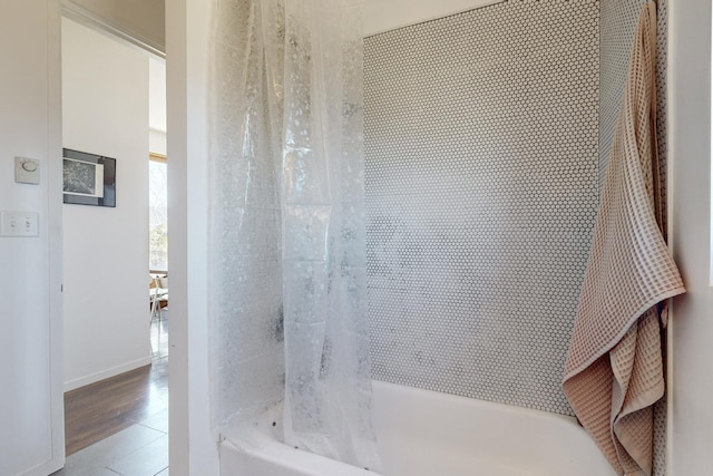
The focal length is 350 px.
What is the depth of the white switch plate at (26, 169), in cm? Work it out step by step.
Edges: (27, 157), (27, 184)
Actual span ~ 11.6 cm
Span in pixels = 184 - 157 = 27 px
Depth = focal length * actual span / span in pixels = 350 * 11.6 / 27 = 150.4 cm
